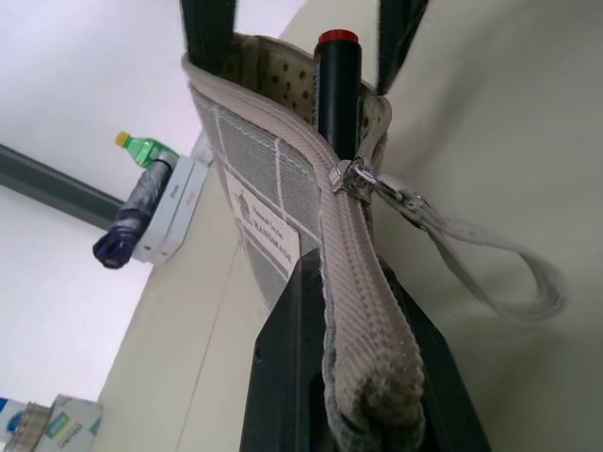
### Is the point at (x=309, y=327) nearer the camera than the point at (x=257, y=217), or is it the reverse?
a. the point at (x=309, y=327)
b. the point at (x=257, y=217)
a

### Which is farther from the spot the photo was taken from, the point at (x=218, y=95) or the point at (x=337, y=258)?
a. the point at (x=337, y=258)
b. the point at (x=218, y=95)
b

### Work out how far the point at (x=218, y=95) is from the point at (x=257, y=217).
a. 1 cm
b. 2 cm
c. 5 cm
c

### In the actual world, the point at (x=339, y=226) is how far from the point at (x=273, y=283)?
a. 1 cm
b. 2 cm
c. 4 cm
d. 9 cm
d

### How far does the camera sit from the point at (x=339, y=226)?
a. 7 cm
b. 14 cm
a

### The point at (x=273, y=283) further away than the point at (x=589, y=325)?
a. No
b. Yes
b

